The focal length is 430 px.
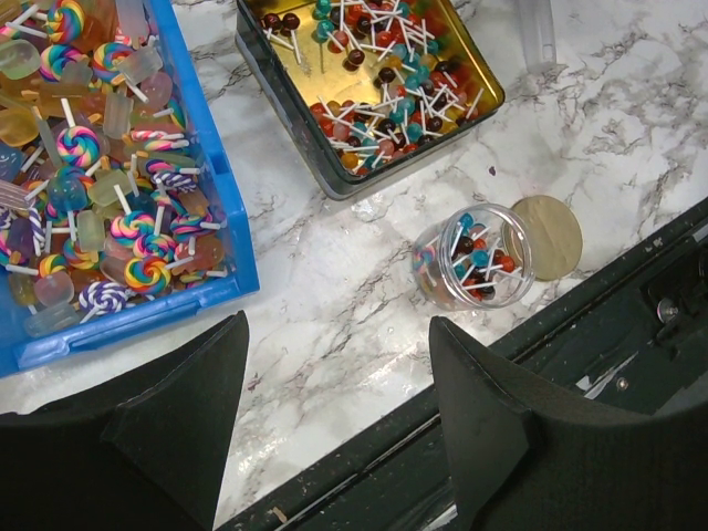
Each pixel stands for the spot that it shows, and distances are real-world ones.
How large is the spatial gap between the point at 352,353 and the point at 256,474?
4.48 inches

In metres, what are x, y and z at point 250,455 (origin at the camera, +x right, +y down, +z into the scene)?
(-0.079, 0.136, 0.317)

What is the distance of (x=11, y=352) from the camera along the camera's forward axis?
0.24 meters

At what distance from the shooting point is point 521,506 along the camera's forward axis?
0.228 ft

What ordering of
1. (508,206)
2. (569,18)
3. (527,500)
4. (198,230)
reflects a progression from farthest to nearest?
1. (569,18)
2. (508,206)
3. (198,230)
4. (527,500)

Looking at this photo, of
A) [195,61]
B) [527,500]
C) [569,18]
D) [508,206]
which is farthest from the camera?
[569,18]

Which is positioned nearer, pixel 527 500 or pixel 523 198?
pixel 527 500

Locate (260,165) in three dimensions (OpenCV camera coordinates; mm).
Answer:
(-79, -86, 352)

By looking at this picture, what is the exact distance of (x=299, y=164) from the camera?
0.36 meters

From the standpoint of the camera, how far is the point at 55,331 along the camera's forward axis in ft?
0.82

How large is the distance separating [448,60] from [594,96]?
7.68 inches

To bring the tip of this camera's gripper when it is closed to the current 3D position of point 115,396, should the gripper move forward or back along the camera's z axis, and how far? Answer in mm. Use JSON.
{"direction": "back", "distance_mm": 69}

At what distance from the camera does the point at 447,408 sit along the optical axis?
0.394ft

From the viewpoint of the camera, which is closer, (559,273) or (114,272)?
(114,272)

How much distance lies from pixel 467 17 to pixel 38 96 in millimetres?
388

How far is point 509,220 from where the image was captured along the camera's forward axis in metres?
0.35

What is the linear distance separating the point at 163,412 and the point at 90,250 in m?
0.24

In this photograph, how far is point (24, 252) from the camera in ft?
0.87

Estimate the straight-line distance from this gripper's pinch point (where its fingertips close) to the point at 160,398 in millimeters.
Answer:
73

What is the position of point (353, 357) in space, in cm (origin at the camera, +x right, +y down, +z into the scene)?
(-0.4, 7.0, 35.1)

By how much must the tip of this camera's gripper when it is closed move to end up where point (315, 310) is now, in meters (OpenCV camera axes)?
(-0.027, 0.013, 0.199)

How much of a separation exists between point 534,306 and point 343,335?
190mm

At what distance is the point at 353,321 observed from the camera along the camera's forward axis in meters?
0.36

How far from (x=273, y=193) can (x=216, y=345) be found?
9.95 inches

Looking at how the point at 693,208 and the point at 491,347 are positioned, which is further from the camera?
the point at 693,208

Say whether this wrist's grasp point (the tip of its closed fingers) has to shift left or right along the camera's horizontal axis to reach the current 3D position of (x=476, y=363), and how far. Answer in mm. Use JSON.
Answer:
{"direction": "right", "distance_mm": 34}

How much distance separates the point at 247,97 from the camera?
0.36 m
